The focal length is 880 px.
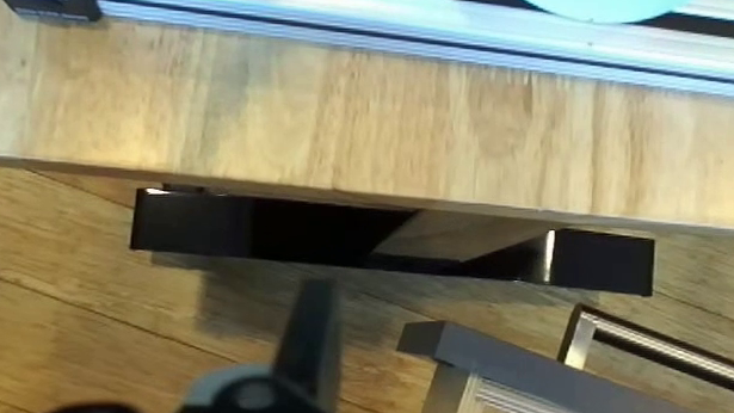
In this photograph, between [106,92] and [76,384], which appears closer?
[106,92]

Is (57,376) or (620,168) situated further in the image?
(57,376)

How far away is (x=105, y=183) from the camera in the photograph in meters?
1.129

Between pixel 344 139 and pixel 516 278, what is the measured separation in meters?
0.669

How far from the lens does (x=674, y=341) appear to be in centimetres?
46.3

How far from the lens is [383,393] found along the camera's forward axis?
1117 millimetres

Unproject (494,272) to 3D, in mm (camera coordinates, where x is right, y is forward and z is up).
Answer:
(151, 1027, -78)

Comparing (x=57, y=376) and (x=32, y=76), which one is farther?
(x=57, y=376)

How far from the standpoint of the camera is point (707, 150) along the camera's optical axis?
413mm

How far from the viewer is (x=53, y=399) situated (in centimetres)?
108.8

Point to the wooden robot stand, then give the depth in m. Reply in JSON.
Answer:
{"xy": [511, 143], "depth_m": 0.404}

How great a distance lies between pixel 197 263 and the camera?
1.125m

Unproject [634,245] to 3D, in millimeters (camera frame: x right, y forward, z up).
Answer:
(326, 1050, -47)

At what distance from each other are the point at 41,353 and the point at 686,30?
0.931 meters

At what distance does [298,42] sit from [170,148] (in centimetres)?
7.5

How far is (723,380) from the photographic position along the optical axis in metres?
0.464

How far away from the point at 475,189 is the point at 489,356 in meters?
0.084

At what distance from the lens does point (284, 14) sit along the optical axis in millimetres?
372
